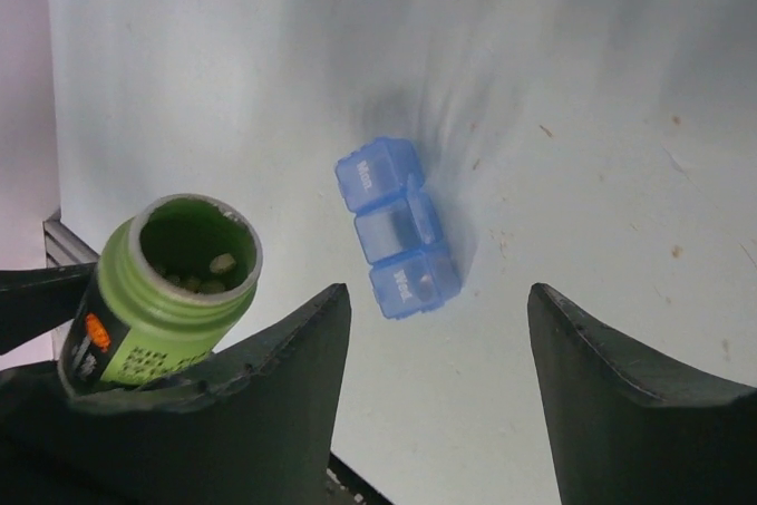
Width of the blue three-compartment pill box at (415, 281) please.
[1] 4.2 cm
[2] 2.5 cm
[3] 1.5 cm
1
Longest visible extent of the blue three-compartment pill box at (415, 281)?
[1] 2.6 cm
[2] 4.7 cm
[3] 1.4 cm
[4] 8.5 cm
4
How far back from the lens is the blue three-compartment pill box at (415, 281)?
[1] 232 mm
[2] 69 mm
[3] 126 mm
1
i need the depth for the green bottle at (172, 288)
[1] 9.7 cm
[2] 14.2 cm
2
